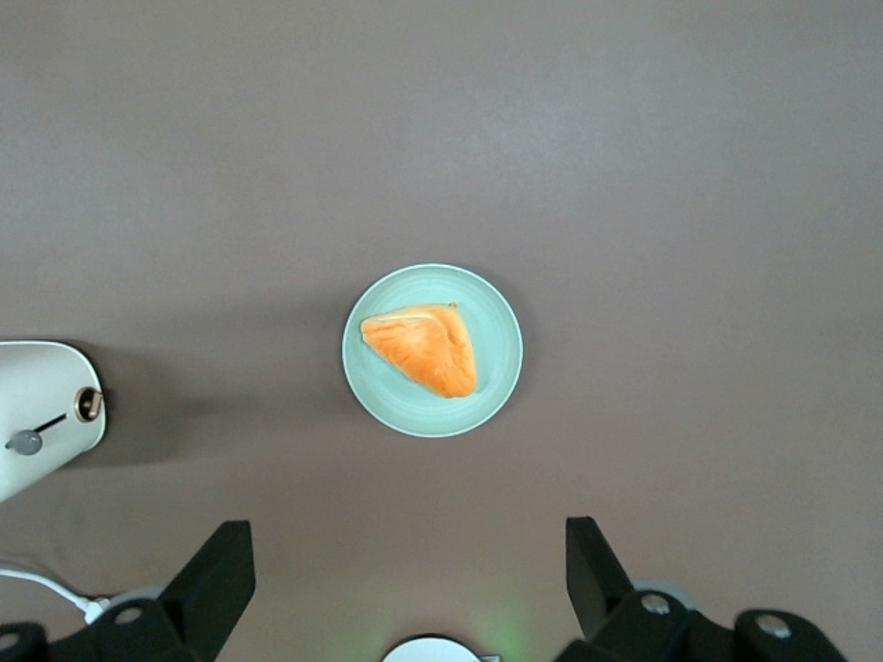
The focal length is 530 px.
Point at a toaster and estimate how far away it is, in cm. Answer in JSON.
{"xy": [43, 406], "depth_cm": 52.2}
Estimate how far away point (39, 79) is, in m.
0.546
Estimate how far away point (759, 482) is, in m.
0.655
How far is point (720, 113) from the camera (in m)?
0.558
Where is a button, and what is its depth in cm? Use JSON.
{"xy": [24, 443], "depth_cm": 47.8}
